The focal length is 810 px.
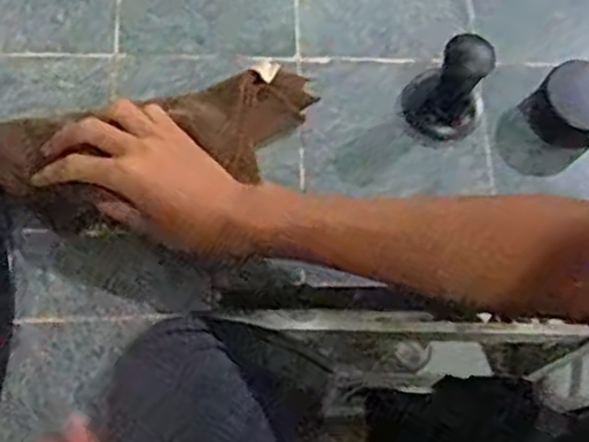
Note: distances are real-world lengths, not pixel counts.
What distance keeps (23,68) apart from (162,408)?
0.293 m

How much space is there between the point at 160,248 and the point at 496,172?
0.272 meters

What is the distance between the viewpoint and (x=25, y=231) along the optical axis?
1.956 feet

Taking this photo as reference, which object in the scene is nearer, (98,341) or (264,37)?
(98,341)

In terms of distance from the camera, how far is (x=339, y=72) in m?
0.670

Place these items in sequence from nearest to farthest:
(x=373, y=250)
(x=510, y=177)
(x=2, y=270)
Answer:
(x=373, y=250)
(x=2, y=270)
(x=510, y=177)

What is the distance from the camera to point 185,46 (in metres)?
0.663

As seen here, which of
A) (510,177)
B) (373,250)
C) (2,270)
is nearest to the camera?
(373,250)

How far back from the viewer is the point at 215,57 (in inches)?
26.03

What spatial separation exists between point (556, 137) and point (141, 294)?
1.146 feet

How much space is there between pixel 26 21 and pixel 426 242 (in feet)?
1.243

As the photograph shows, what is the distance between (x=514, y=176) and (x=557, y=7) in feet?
0.583

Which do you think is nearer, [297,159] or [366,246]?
[366,246]

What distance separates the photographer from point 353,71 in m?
0.674

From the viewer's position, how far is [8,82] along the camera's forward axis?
2.089 ft

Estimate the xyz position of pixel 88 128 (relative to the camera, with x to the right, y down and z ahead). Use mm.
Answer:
(-146, -66, 569)

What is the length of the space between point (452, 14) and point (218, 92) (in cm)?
22.7

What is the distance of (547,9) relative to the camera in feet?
2.351

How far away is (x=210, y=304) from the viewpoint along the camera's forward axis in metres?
0.585

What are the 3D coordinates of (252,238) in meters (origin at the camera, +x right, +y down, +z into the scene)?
(-0.029, 0.012, 0.556)

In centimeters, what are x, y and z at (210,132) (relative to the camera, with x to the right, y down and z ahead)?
(-6.3, -6.7, 60.6)

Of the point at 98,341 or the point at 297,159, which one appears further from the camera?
the point at 297,159

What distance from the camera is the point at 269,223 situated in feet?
1.799
